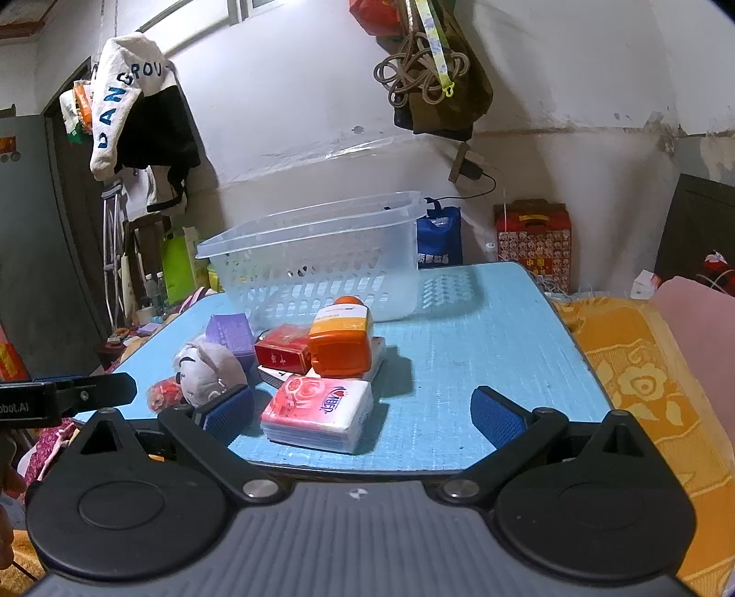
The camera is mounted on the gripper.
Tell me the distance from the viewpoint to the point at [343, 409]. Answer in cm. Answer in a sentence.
Looking through the camera, the point at [343, 409] is about 22.4 cm away.
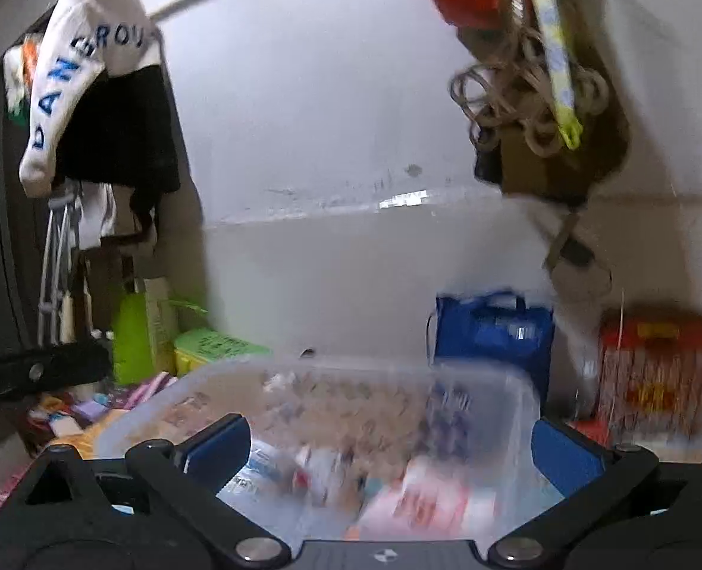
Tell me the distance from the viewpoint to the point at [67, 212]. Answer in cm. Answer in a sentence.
Looking through the camera, the point at [67, 212] is about 138.9 cm away.
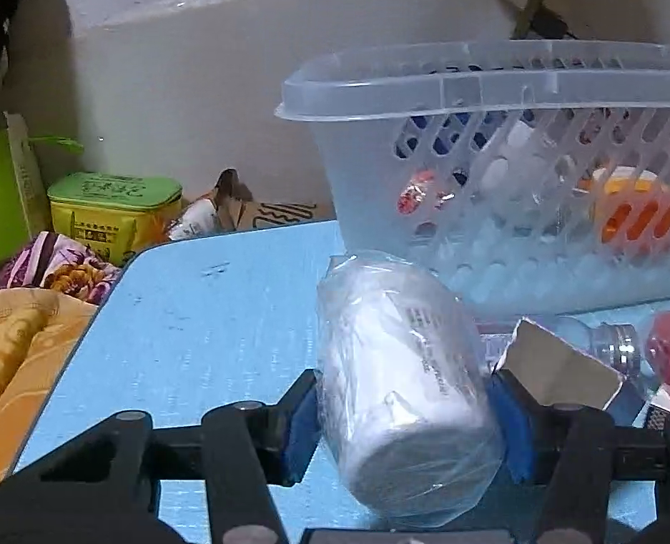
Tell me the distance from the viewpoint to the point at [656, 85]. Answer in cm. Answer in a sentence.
Looking through the camera, the point at [656, 85] is about 17.9 cm away.
